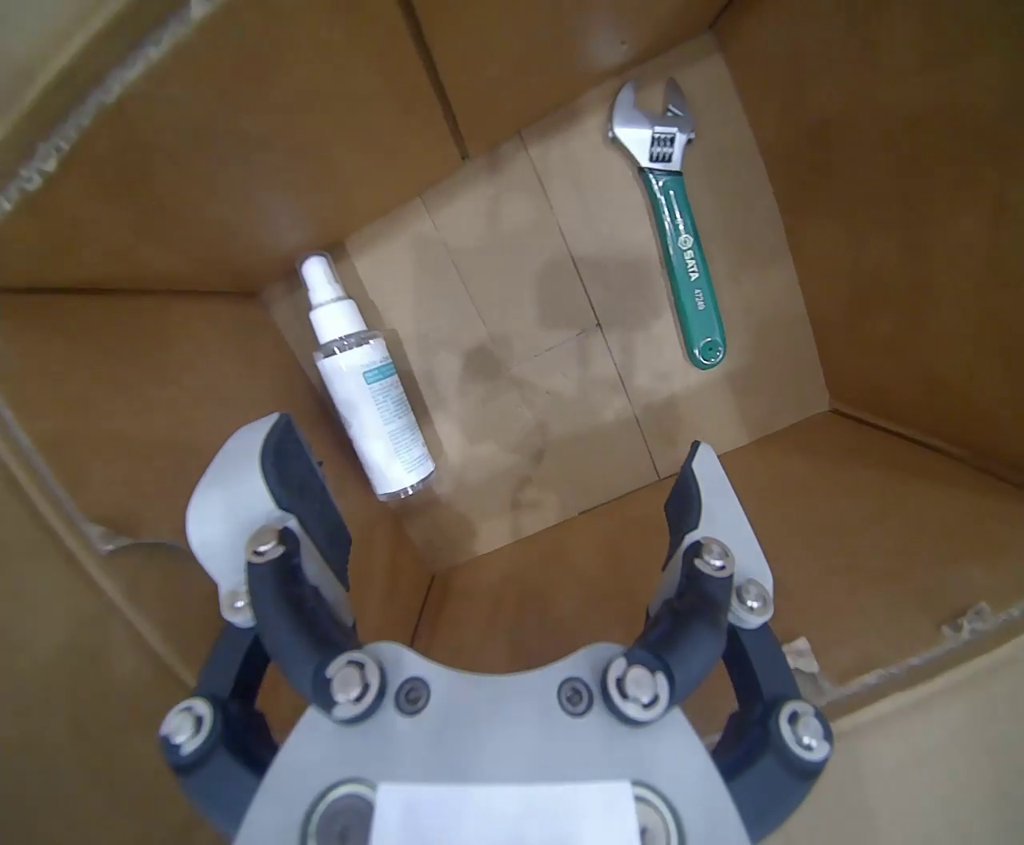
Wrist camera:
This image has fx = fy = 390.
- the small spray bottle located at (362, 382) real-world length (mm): 143
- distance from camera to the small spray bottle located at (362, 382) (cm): 20.6
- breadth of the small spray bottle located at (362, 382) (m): 0.039
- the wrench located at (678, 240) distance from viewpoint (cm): 20.2
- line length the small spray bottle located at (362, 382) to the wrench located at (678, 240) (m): 0.186
